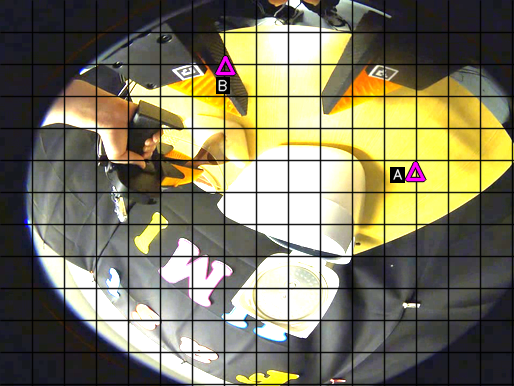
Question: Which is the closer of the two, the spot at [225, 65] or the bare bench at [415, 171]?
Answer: spot at [225, 65]

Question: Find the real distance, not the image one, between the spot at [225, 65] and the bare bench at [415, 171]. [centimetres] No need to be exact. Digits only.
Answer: 32

